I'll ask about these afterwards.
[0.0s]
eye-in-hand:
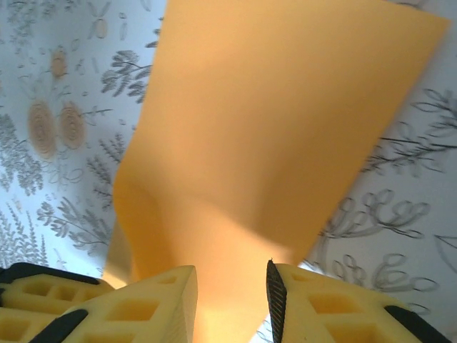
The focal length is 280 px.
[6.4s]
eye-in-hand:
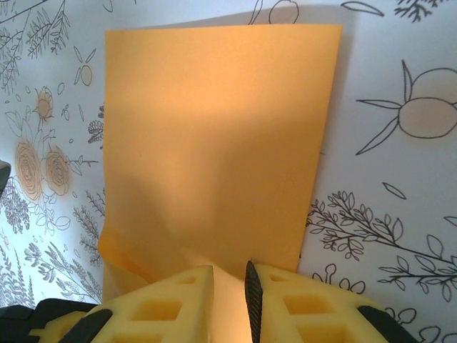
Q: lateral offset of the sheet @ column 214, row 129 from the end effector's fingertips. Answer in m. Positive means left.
0.006
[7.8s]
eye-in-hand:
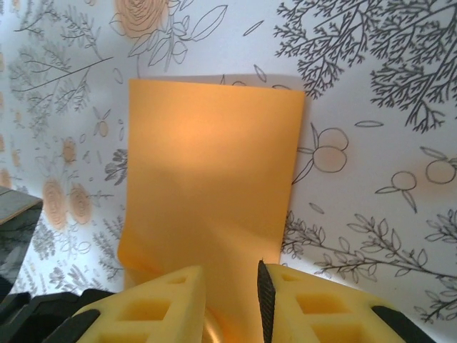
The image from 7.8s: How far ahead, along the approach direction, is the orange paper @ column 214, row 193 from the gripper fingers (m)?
0.035
